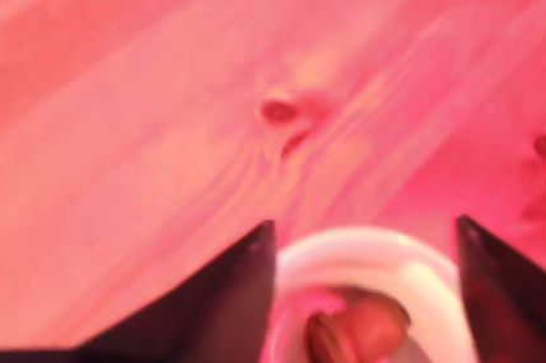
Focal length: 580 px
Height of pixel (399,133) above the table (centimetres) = 0.0
